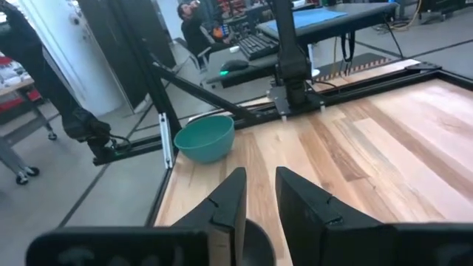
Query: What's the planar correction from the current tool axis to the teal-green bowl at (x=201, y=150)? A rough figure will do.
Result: Shift 0.09 m left and 0.16 m down.
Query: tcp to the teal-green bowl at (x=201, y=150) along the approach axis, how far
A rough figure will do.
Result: 0.38 m forward.
